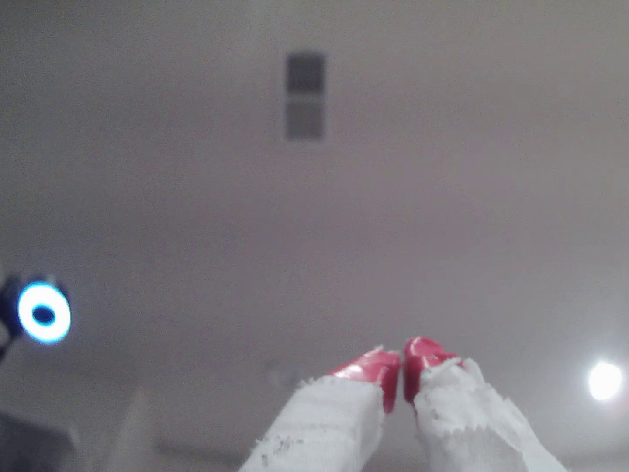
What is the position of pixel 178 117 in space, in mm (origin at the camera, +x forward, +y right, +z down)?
(1058, -283, -245)

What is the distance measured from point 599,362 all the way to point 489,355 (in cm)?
30.7

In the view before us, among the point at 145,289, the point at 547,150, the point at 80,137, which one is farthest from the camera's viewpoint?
the point at 145,289

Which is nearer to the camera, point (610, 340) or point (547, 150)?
point (547, 150)

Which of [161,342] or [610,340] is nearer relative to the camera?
[610,340]

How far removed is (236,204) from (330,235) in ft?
0.685

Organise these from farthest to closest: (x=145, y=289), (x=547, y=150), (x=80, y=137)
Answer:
(x=145, y=289) → (x=80, y=137) → (x=547, y=150)

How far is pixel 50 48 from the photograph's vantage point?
1.019 metres

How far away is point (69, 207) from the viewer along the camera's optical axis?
118.7 centimetres

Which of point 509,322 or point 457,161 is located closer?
point 457,161

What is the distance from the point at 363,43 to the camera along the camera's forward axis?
3.103 feet

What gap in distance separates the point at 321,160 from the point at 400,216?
196 millimetres

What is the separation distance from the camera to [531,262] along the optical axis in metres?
1.082

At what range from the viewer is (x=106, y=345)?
1350 mm

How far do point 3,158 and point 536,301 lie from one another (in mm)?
1368

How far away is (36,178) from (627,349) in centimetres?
155.3

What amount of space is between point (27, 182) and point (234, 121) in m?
0.601

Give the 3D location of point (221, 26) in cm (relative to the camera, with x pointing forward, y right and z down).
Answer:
(96.5, -18.8, -41.0)

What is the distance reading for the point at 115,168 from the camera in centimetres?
112.6

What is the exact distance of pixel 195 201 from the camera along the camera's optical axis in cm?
113.3

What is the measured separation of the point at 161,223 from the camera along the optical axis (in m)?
1.168

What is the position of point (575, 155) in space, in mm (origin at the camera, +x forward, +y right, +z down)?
(971, 521, -166)

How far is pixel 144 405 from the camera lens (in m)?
1.425
